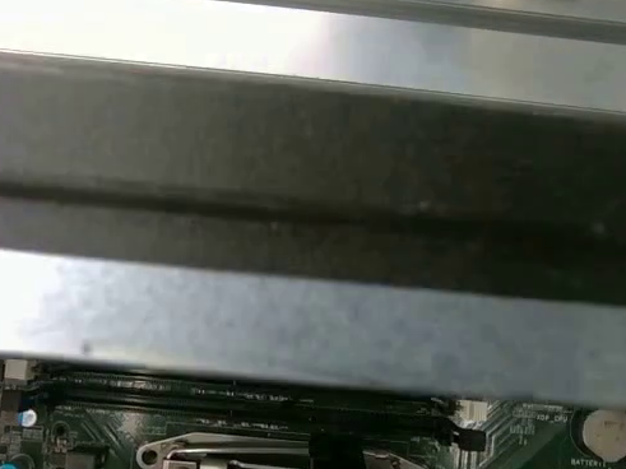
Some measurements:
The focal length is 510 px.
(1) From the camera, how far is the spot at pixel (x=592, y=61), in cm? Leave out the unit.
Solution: 22.3
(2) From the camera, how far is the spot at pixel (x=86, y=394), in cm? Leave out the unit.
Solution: 17.1
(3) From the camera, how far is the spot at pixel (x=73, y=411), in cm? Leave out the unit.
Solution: 17.1
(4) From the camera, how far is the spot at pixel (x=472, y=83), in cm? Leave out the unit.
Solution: 21.9
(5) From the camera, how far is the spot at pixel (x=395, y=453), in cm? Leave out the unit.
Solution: 17.5
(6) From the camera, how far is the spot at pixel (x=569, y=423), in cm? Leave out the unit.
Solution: 17.8
